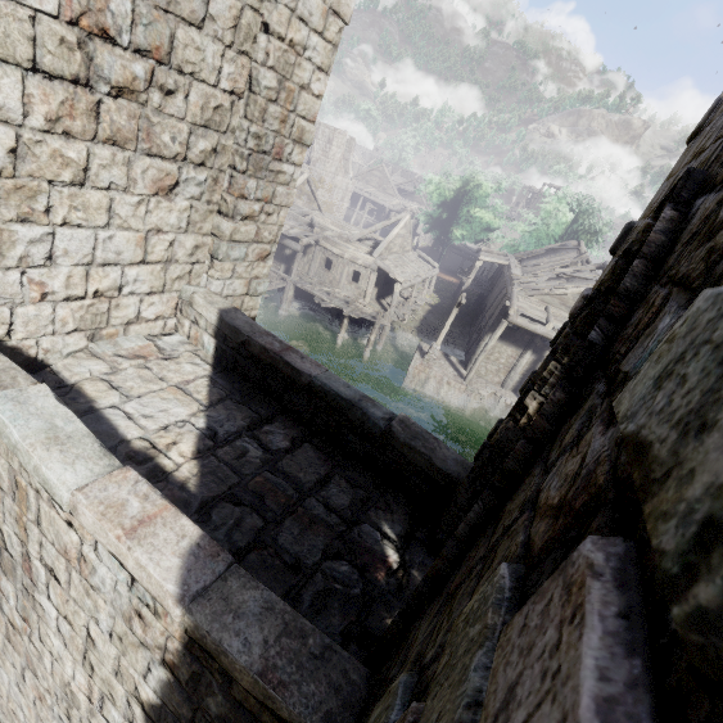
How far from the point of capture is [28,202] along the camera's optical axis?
4.20 meters

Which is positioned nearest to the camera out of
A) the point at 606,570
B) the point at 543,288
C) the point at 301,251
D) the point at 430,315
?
the point at 606,570

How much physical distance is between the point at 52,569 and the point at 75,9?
5.01 m

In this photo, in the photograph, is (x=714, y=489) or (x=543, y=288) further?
(x=543, y=288)

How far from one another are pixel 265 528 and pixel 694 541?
422 centimetres

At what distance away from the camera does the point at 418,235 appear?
5783 centimetres

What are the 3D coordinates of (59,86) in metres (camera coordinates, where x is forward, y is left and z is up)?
(3.92, 2.90, 2.63)

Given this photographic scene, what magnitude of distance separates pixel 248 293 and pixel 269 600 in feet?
18.7

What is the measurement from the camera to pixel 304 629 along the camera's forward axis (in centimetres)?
268

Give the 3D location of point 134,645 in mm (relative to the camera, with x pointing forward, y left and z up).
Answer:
(3076, 1760, -2193)

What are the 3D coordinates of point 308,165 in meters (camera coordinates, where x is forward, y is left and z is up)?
(48.59, 6.25, 23.01)

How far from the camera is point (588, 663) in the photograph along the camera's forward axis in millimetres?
523

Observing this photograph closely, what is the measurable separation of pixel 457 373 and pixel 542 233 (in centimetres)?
2367

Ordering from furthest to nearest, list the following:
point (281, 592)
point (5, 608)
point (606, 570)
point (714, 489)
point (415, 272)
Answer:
point (415, 272)
point (5, 608)
point (281, 592)
point (606, 570)
point (714, 489)

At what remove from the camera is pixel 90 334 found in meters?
5.57

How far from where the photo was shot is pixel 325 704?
2.34 metres

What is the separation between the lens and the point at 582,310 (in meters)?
3.46

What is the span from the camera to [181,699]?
115 inches

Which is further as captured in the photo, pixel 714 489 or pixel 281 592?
pixel 281 592

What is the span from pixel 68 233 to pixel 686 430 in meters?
5.81

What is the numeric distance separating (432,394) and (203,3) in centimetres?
2310

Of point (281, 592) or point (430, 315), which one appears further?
point (430, 315)

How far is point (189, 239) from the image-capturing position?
6.10 meters
